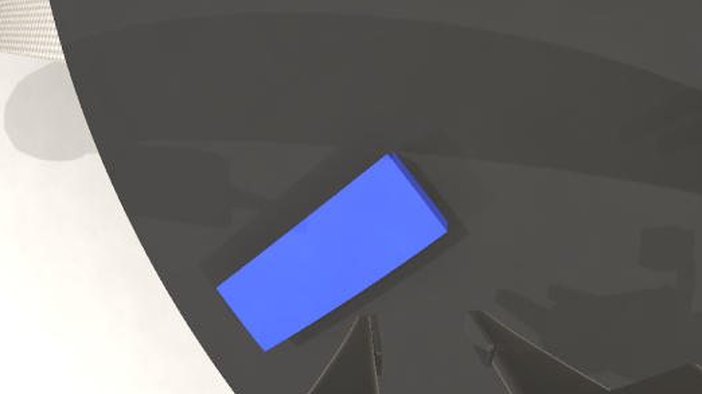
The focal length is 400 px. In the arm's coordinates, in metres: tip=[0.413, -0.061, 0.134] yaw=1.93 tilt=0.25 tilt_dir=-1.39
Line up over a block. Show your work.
Block: at (334, 253)
Spot straight below the gripper: (433, 241)
Error right in the image ≈ -0.062 m
Error up in the image ≈ -0.003 m
Image right, in the arm's axes = (cos(yaw), sin(yaw)) = (cos(1.93), sin(1.93)) = (-0.352, 0.936)
Image up, in the arm's axes = (-sin(yaw), cos(yaw)) = (-0.936, -0.352)
Move = error right * image right + error up * image up = -0.062 * (-0.352, 0.936) + (-0.003) * (-0.936, -0.352) = (0.025, -0.057) m
New position = tip + move = (0.413, -0.061) + (0.025, -0.057) = (0.438, -0.118) m
Distance to move = sqrt(0.025^2 + (-0.057)^2) = 0.062 m
Lined up before the move (within 0.02 m)? 0.062 >= 0.02, so no
